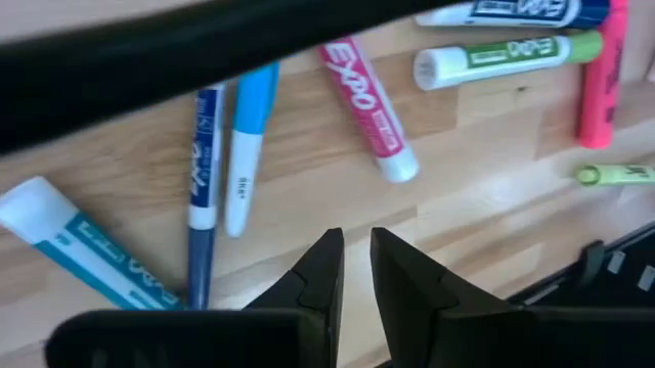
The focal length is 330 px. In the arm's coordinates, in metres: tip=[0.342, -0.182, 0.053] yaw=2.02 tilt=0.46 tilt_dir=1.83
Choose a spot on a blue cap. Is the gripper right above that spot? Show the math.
Blue cap: pixel (583, 24)
Where the gripper would land: (294, 178)
Gap right in the picture ≈ 0.160 m
Gap up in the picture ≈ 0.068 m
Picture right, in the arm's axes = (cos(yaw), sin(yaw)) = (cos(2.02), sin(2.02)) = (-0.434, 0.901)
Picture up, in the arm's axes = (-sin(yaw), cos(yaw)) = (-0.901, -0.434)
Move = gap right · picture right + gap up · picture up = 0.160 · (-0.434, 0.901) + 0.068 · (-0.901, -0.434) = (-0.131, 0.115) m
Target = tip + move = (0.342, -0.182) + (-0.131, 0.115) = (0.211, -0.067) m
Length of the move = √((-0.131)² + 0.115²) = 0.174 m
Lined up (within 0.02 m)? 0.174 ≥ 0.02, so no
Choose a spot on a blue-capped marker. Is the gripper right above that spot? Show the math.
Blue-capped marker: pixel (258, 82)
Where the gripper would land: (294, 178)
Gap right in the picture ≈ -0.016 m
Gap up in the picture ≈ 0.048 m
Picture right, in the arm's axes = (cos(yaw), sin(yaw)) = (cos(2.02), sin(2.02)) = (-0.434, 0.901)
Picture up, in the arm's axes = (-sin(yaw), cos(yaw)) = (-0.901, -0.434)
Move = gap right · picture right + gap up · picture up = -0.016 · (-0.434, 0.901) + 0.048 · (-0.901, -0.434) = (-0.036, -0.035) m
Target = tip + move = (0.342, -0.182) + (-0.036, -0.035) = (0.306, -0.217) m
Length of the move = √((-0.036)² + (-0.035)²) = 0.050 m
Lined up (within 0.02 m)? 0.050 ≥ 0.02, so no
